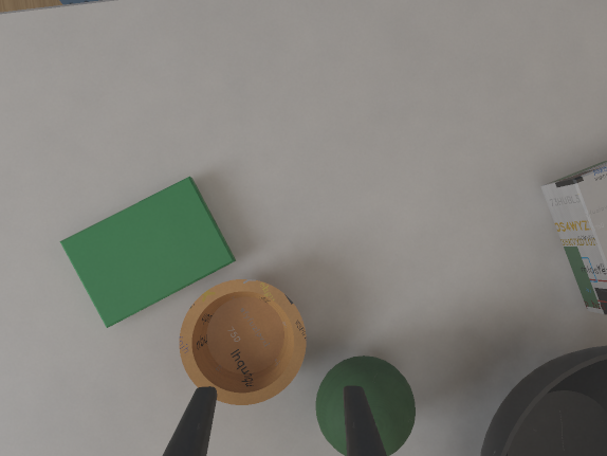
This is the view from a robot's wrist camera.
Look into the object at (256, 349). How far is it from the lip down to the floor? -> approximately 13 millimeters
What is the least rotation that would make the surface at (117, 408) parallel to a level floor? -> approximately 0 degrees
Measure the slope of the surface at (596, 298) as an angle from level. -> approximately 90 degrees
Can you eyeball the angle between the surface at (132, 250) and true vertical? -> approximately 90 degrees
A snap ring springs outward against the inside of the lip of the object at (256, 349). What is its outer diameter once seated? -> approximately 41 millimeters
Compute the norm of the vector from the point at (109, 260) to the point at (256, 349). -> approximately 72 millimeters
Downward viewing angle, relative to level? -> approximately 86 degrees
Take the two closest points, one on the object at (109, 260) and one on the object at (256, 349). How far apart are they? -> approximately 8 millimeters
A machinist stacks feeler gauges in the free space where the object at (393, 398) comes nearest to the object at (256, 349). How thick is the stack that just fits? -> approximately 10 millimeters
